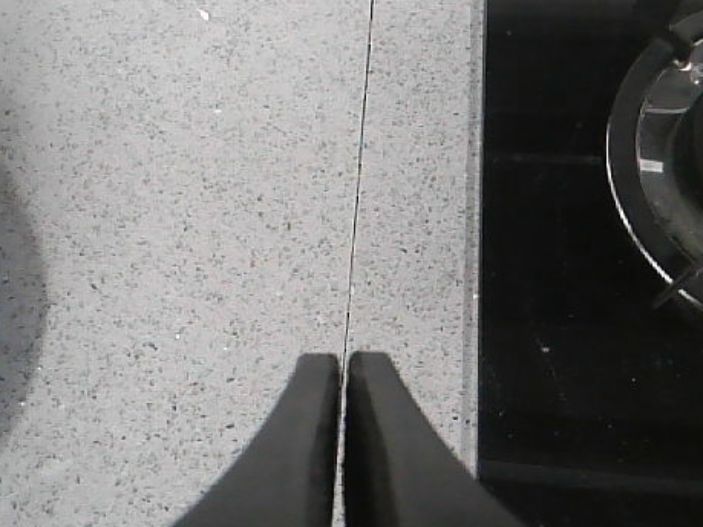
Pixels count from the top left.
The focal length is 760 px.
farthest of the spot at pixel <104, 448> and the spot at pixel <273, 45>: the spot at pixel <273, 45>
